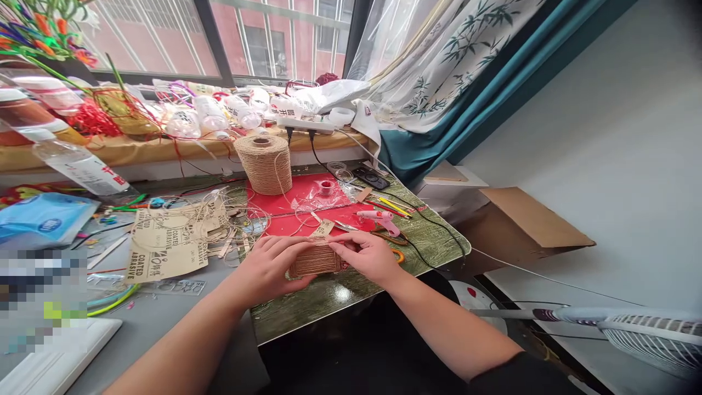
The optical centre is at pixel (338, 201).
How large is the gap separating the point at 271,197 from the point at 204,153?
0.227m

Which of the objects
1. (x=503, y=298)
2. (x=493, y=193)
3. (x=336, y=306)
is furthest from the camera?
(x=503, y=298)

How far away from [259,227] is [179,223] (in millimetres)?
185

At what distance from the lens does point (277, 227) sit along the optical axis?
1.494 feet

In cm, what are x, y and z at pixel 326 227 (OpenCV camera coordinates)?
(-3.1, 9.3, 46.5)

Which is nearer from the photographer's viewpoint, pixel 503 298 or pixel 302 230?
pixel 302 230

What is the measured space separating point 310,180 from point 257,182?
0.583 ft

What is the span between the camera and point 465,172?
909 millimetres

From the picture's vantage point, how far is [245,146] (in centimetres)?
40.0

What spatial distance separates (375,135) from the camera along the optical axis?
0.611m

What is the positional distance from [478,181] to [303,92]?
3.102 ft

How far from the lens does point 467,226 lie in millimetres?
976

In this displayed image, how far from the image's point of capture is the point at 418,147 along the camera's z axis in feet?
2.306

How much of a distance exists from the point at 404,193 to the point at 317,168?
13.69 inches

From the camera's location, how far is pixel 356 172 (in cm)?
66.3

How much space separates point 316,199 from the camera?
541 mm

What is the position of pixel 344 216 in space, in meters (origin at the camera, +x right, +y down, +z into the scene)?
(0.020, 0.059, 0.506)

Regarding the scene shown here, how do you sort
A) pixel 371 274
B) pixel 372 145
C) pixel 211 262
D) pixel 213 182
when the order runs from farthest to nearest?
pixel 372 145, pixel 213 182, pixel 211 262, pixel 371 274

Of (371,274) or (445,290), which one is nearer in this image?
(371,274)

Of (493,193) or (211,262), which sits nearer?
(211,262)

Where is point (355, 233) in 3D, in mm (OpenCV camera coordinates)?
(30, 74, 305)

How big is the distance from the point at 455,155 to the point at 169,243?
1223mm

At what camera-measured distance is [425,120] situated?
646 millimetres
